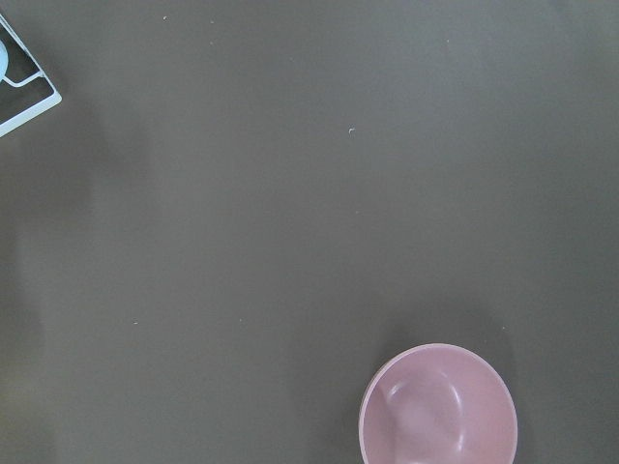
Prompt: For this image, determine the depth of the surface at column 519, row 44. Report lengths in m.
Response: It's 0.495 m away.

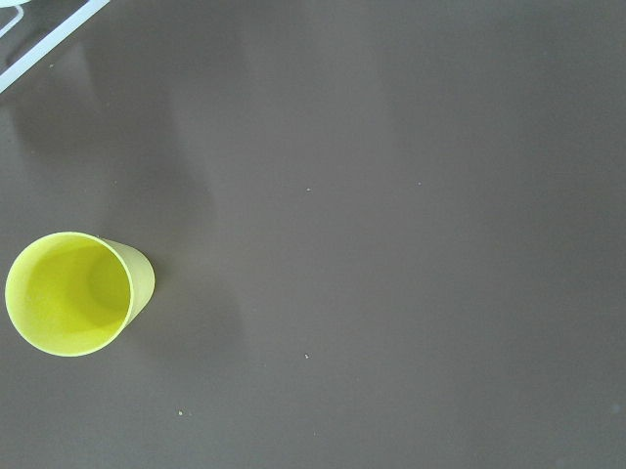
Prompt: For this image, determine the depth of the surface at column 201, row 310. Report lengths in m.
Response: It's 0.352 m away.

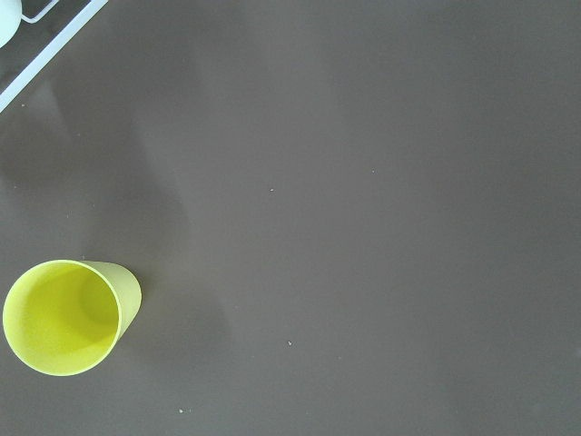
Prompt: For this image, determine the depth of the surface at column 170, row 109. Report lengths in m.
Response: It's 0.352 m away.

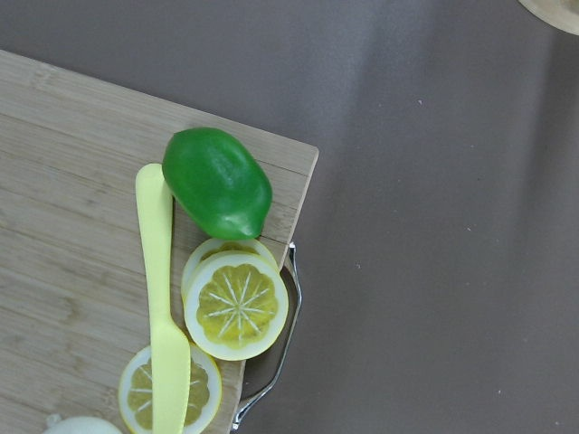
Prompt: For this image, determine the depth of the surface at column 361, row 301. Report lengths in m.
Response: It's 0.267 m away.

